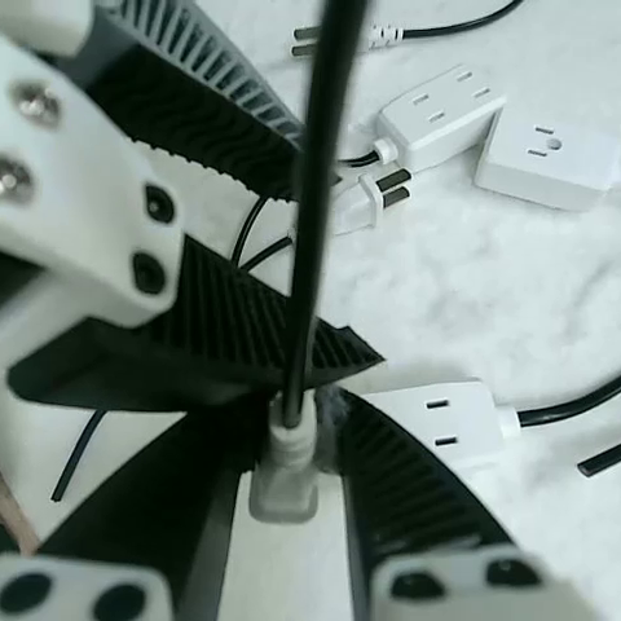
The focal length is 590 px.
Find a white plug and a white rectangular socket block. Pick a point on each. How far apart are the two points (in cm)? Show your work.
White plug: at (454, 417), depth ≈ 20.2 cm
White rectangular socket block: at (440, 119), depth ≈ 23.9 cm
Difference across the image ≈ 11.4 cm
Depth difference = 23.9 − 20.2 = 3.7 cm
Straight-line distance = √(difference across the image² + depth difference²) = √(11.4² + 3.7²) = 12.0 cm
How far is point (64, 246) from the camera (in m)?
0.06
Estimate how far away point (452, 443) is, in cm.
19.7
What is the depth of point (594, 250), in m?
0.23
